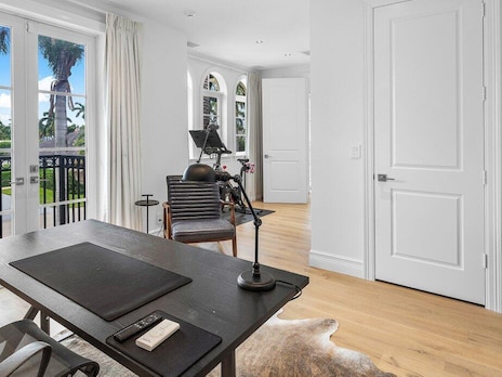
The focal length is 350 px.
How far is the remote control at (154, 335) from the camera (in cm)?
102.5
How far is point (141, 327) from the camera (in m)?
1.076
